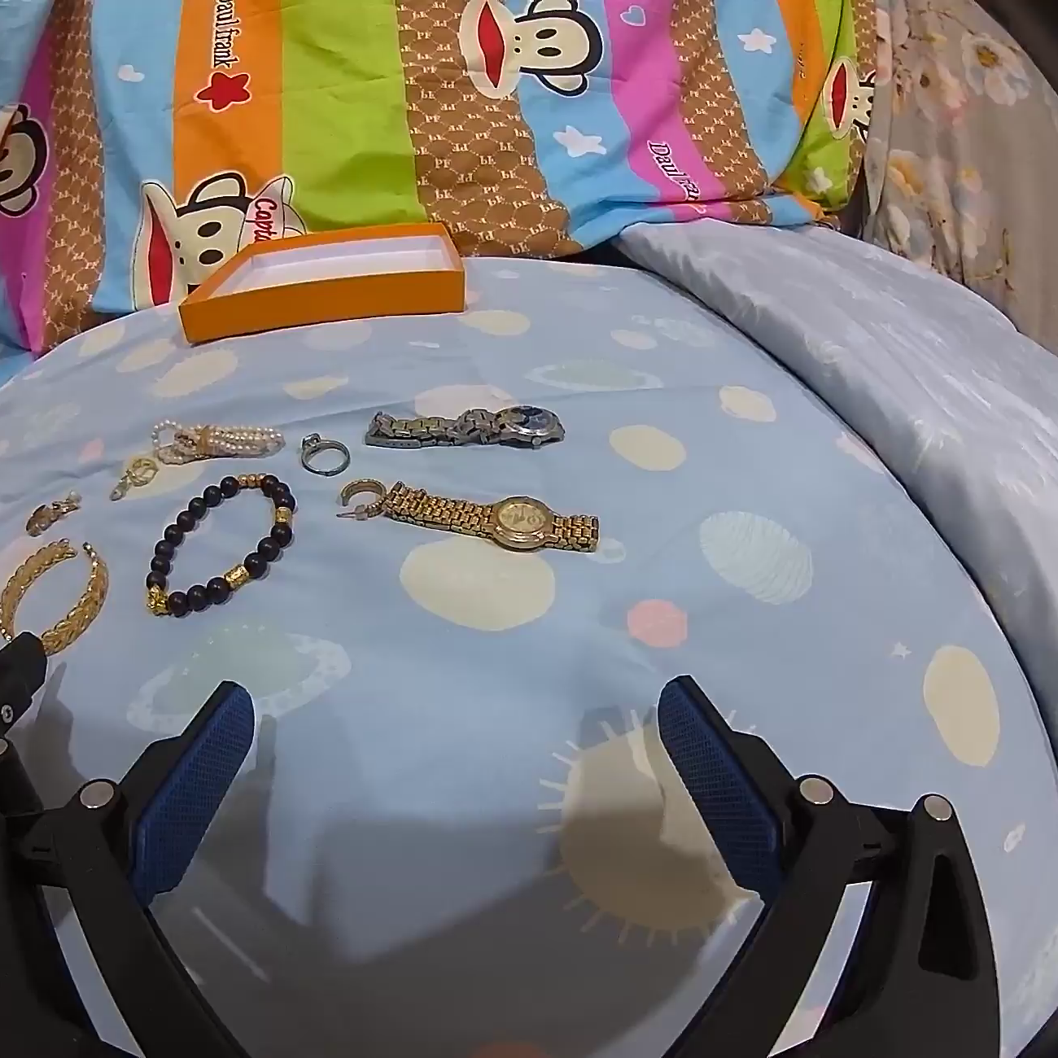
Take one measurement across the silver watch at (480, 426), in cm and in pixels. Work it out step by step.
Real span ≈ 8.4 cm
Endpoints: (368, 427), (561, 426)
Apparent span = √((561 − 368)² + (427 − 426)²) = 193 px
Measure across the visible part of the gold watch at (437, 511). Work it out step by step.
Real span ≈ 9.6 cm
Endpoints: (341, 498), (598, 534)
Apparent span = √((598 − 341)² + (534 − 498)²) = 260 px
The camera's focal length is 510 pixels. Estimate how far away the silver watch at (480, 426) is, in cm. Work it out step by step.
Depth = focal length × real span / apparent span = 510 × 8.4 / 193 = 22.2 cm
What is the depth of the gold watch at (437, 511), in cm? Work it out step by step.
Depth = focal length × real span / apparent span = 510 × 9.6 / 260 = 18.8 cm
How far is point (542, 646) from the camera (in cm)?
14.3
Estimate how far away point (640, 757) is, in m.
0.118
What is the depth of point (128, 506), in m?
0.195
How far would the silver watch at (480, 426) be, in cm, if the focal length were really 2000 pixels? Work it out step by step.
Depth = focal length × real span / apparent span = 2000 × 8.4 / 193 = 87.0 cm
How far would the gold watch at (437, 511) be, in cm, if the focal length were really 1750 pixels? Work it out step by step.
Depth = focal length × real span / apparent span = 1750 × 9.6 / 260 = 64.6 cm
